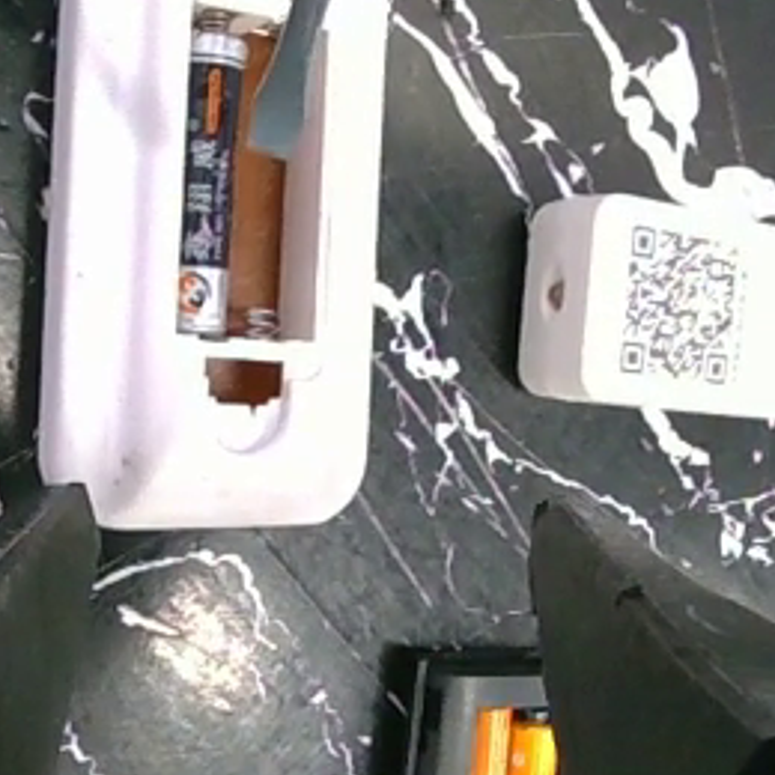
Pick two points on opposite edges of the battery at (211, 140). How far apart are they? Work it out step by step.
Physical size ≈ 4.5 cm
Edges: (197, 335), (221, 17)
Size in pixels = sqrt((221 - 197)^2 + (335 - 17)^2) = 319 px
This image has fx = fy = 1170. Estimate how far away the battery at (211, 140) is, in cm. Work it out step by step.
Distance from the camera = focal length * physical size / size in pixels = 1170 * 4.5 / 319 = 16.5 cm
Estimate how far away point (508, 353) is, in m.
0.210
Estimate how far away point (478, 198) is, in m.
0.206
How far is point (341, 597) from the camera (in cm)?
19.6
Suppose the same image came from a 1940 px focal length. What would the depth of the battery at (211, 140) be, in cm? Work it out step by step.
Distance from the camera = focal length * physical size / size in pixels = 1940 * 4.5 / 319 = 27.4 cm
